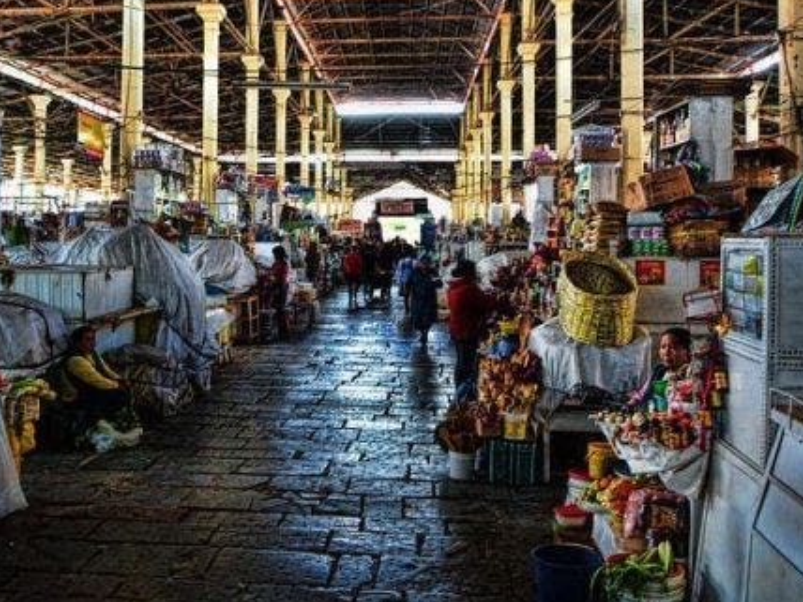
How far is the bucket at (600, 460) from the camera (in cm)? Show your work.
Opposite edges: (596, 440), (596, 480)
True size ≈ 24.3 cm
Size in the image = 480 - 440 = 40 px
Focal length ≈ 840 px
Distance from the camera = focal length · true size / size in the image = 840 · 24.3 / 40 = 510.3 cm
